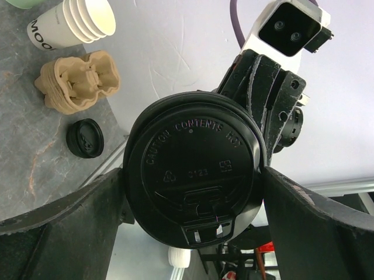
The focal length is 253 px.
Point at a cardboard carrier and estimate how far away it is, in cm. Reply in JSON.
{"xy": [81, 78], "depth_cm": 54.8}
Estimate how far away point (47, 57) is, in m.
0.547
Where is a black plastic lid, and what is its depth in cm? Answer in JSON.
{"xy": [194, 163], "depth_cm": 13.0}
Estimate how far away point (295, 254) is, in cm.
9.7
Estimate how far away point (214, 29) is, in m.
0.639
